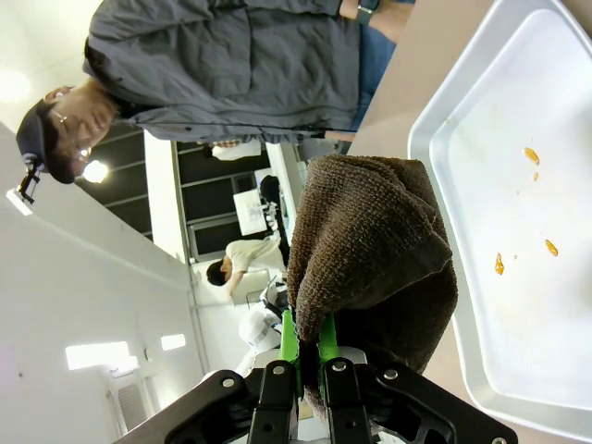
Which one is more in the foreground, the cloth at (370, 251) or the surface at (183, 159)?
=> The cloth at (370, 251)
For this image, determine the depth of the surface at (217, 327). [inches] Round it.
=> 213 in
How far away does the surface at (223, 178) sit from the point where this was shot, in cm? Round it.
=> 573 cm
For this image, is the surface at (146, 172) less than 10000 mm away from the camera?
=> Yep
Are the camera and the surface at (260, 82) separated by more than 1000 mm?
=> Nope
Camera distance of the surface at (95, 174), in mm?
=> 4309 mm
